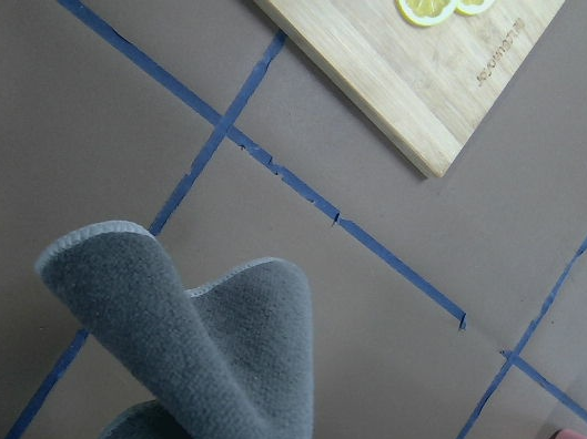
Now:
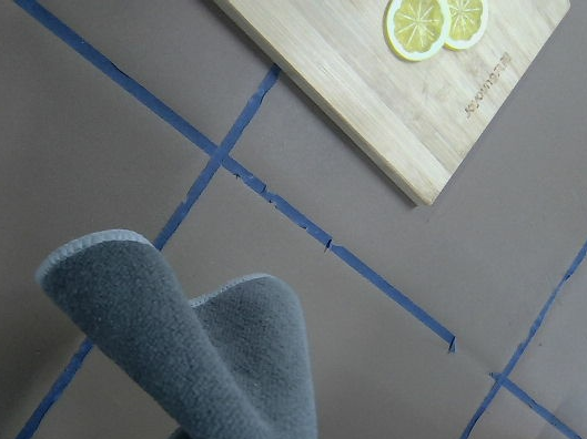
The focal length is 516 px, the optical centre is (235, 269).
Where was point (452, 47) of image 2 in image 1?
[463, 12]
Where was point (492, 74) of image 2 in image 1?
[504, 41]
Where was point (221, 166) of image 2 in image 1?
[226, 137]
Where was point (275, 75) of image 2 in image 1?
[281, 42]
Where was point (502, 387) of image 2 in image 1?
[513, 365]
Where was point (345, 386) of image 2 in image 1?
[353, 363]
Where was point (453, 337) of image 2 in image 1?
[463, 314]
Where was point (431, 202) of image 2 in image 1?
[441, 174]
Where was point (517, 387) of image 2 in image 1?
[528, 365]
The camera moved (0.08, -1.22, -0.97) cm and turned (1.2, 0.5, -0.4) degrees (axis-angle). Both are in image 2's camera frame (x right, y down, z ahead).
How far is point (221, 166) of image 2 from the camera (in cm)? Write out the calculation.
Match in image 1: (226, 137)
Lens distortion: small
Corrected for the turn = (226, 137) rotated by (-1.2, -0.5, 0.4) degrees = (222, 148)
Disparity in y = 148 - 166 = -18 px
Pixels from centre = 148 - 269 = -121 px
Depth = (focal length * move down - pixels from centre * move ahead) / disparity = (516 * (-1.22) - (-121) * (-0.97)) / (-18) = (-629.52 - 117.37) / (-18) = -746.89 / (-18) = 41.5 cm
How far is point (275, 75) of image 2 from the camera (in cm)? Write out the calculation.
Match in image 1: (281, 42)
Lens distortion: small
Corrected for the turn = (281, 42) rotated by (-1.2, -0.5, 0.4) degrees = (278, 55)
Disparity in y = 55 - 75 = -20 px
Pixels from centre = 55 - 269 = -214 px
Depth = (focal length * move down - pixels from centre * move ahead) / disparity = (516 * (-1.22) - (-214) * (-0.97)) / (-20) = (-629.52 - 207.58) / (-20) = -837.1 / (-20) = 41.9 cm
